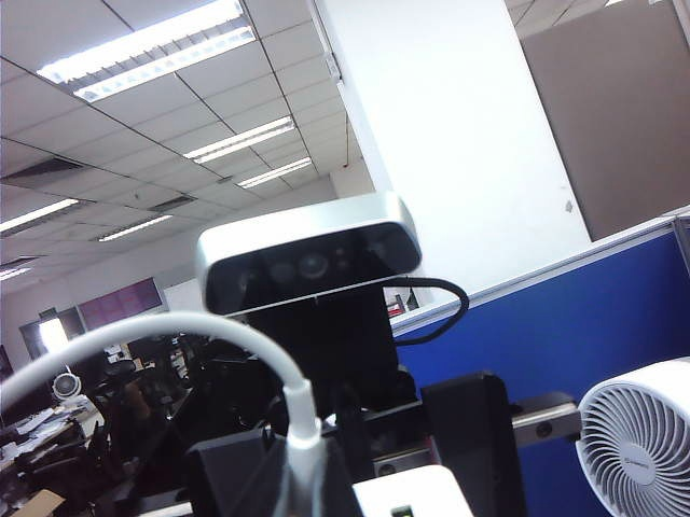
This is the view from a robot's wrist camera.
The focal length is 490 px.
Operator: How far does the camera sit from point <525, 103>?
Robot: Estimated at 6.6 feet.
Operator: Can you tell how far point <539, 50> is from the camera?
Robot: I'd say 6.7 feet.
Operator: Range to point <450, 91>?
Robot: Roughly 6.6 feet.
Operator: Out of point <504, 476> and point <501, 168>, which one is the farther away?
Robot: Point <501, 168>.
Operator: point <547, 49> further than 5.1 feet from cam
Answer yes or no.
Robot: Yes.
